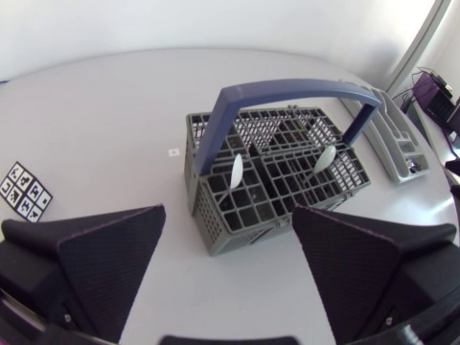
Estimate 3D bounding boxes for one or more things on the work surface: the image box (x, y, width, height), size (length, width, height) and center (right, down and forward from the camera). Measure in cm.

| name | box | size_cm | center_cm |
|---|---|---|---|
| gray dishwasher cutlery basket | [184, 80, 196, 176] | [23.7, 14.9, 21.7] | [7.3, -1.4, 25.6] |

